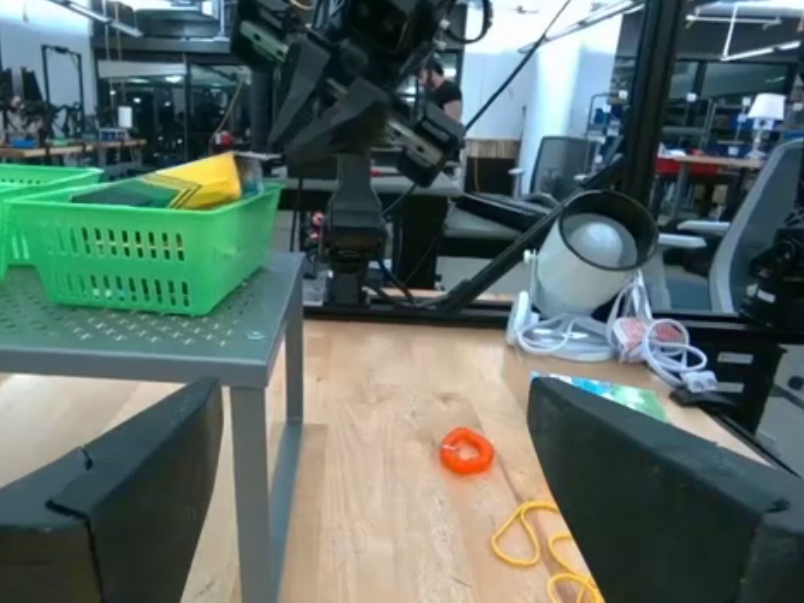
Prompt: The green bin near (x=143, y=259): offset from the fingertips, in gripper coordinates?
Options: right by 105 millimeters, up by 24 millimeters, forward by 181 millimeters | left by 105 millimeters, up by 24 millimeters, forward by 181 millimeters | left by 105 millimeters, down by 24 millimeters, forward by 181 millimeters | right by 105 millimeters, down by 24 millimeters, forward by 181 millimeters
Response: left by 105 millimeters, down by 24 millimeters, forward by 181 millimeters

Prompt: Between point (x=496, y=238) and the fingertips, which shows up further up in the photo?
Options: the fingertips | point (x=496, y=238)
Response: point (x=496, y=238)

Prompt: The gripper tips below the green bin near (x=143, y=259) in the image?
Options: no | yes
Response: yes

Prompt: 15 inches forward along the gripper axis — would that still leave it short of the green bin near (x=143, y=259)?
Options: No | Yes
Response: No

